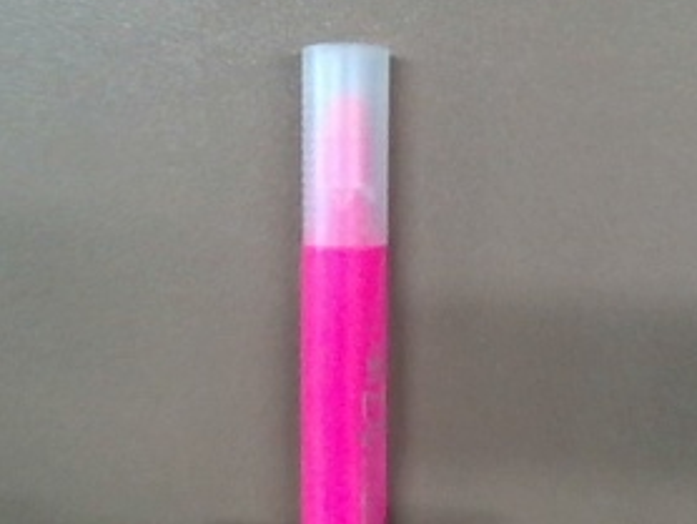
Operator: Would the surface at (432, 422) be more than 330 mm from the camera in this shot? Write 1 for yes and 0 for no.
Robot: 0
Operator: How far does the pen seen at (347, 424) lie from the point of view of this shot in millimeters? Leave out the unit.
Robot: 173
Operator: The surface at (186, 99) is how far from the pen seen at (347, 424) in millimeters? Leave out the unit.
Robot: 67
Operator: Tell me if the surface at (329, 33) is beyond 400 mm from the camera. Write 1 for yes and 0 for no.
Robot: 0
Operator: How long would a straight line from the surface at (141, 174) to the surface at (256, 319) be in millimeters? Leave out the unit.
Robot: 34
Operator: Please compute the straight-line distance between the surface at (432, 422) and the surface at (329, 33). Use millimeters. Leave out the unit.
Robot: 75
